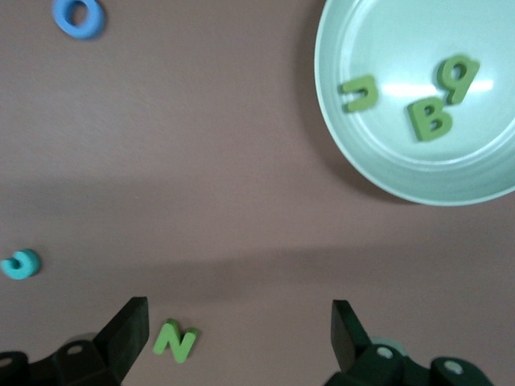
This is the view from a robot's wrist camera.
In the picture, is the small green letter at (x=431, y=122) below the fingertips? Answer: no
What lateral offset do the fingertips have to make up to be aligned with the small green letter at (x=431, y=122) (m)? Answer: 0.139 to the right
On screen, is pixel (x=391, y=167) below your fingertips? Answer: no
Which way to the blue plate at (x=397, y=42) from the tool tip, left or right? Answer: right
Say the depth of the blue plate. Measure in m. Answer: 0.226
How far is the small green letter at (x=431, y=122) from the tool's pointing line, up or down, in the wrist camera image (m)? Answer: 0.111 up
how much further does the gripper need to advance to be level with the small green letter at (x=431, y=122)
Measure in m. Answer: 0.079
